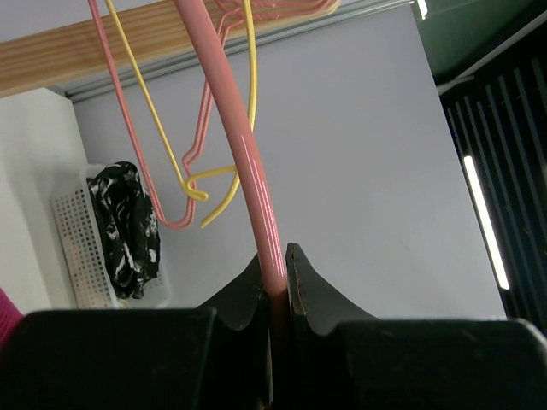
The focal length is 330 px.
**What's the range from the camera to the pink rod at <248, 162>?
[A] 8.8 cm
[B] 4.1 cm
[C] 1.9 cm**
A

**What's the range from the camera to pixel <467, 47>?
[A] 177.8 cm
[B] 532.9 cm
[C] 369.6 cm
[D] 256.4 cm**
A

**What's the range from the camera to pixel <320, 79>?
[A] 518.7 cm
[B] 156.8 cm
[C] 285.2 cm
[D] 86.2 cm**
D

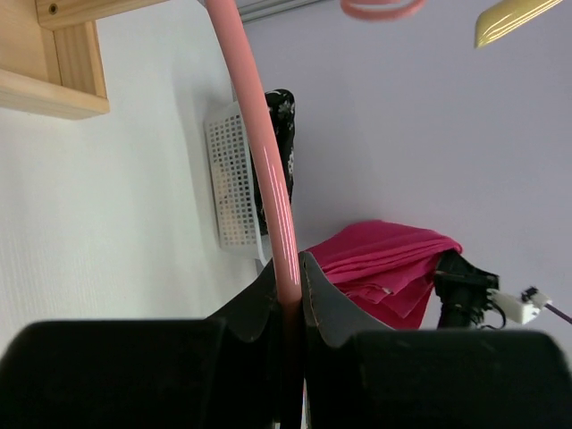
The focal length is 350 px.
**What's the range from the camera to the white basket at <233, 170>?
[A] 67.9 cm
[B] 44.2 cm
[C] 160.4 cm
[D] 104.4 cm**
A

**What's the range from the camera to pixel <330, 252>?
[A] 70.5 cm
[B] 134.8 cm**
A

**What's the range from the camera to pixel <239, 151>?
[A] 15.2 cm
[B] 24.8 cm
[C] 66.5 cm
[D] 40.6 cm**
C

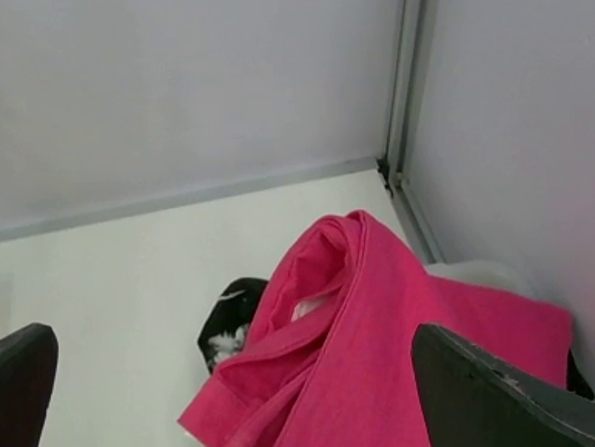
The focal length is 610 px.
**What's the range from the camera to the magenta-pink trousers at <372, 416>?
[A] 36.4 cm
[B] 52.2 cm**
A

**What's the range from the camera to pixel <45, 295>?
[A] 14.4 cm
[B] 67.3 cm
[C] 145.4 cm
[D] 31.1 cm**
B

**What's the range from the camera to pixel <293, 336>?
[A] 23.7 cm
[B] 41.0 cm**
B

